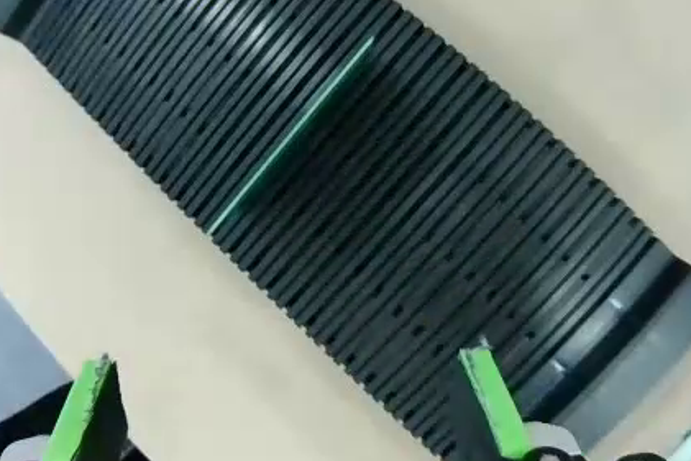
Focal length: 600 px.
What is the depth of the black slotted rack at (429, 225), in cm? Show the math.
Actual size ≈ 17.5 cm
Edge pixels: (237, 263), (443, 43)
Apparent size = √((443 - 237)² + (263 - 43)²) = 301 px
Distance = focal length · actual size / apparent size = 600 · 17.5 / 301 = 34.9 cm
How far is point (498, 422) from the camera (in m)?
0.105
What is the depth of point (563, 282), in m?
0.295
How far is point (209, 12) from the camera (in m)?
0.352
